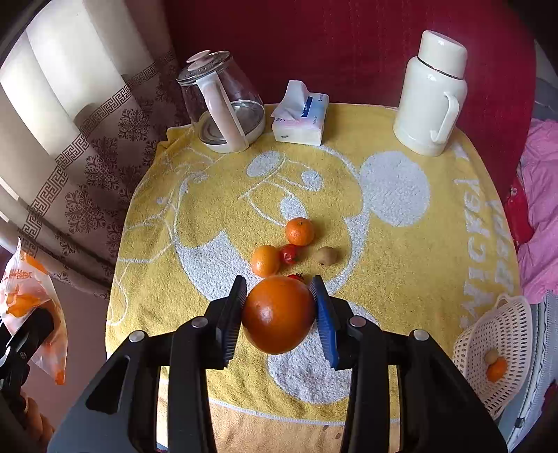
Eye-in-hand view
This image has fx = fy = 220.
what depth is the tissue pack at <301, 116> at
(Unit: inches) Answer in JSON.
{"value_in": 14.1}

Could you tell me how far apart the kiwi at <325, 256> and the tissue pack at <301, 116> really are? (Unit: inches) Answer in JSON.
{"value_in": 10.2}

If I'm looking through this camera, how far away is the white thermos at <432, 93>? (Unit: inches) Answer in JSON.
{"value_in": 8.9}

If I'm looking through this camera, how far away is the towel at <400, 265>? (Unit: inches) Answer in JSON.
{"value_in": 10.4}

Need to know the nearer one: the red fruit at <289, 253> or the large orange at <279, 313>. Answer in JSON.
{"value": "large orange"}

